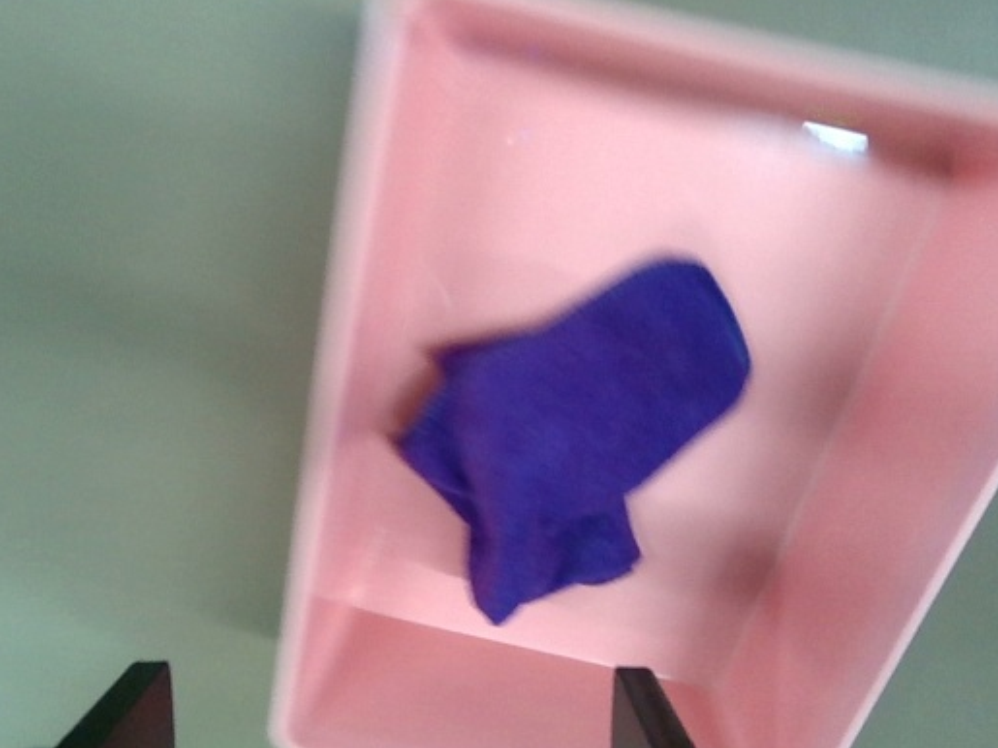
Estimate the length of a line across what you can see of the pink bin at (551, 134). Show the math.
Physical size ≈ 24.9 cm
Opposite edges: (320, 348), (988, 496)
Size in the image = sqrt((988 - 320)^2 + (496 - 348)^2) = 684 px
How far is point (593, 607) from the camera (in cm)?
42.1
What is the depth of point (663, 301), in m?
0.343
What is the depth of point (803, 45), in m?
0.301
